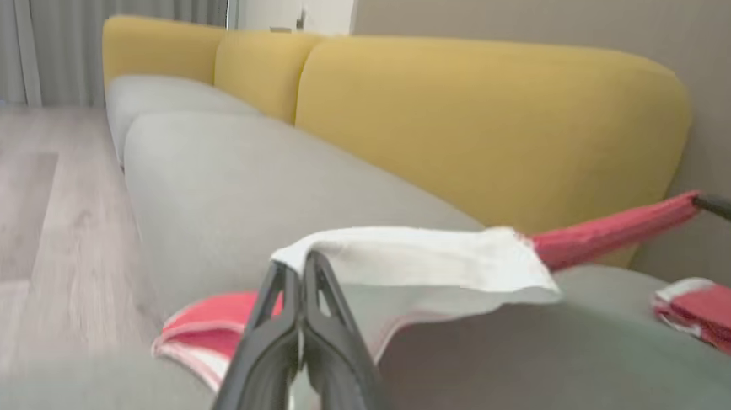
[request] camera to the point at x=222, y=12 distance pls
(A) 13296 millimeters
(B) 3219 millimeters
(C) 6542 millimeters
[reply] (B)
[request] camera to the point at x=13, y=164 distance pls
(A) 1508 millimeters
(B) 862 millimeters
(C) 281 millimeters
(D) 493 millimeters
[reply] (A)
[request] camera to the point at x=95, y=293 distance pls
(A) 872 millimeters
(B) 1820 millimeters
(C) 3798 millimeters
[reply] (A)
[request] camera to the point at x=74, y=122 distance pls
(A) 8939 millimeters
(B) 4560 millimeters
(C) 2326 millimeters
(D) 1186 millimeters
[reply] (C)
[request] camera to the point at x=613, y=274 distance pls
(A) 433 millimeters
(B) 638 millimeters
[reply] (B)
